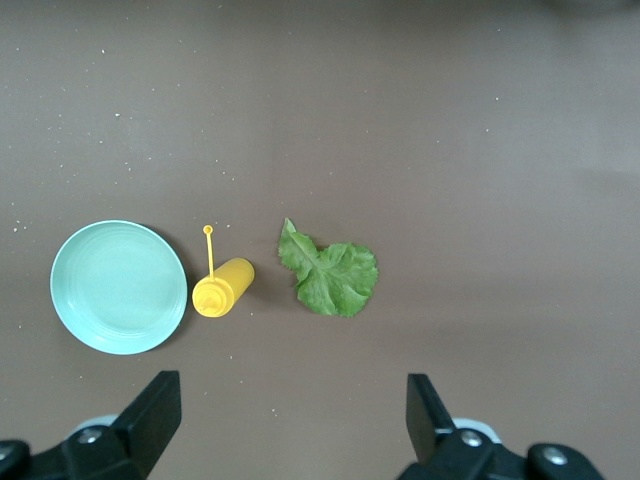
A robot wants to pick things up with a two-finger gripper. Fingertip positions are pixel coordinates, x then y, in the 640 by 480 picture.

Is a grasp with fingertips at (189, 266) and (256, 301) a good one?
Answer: Yes

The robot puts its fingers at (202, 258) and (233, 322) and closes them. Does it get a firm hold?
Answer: Yes

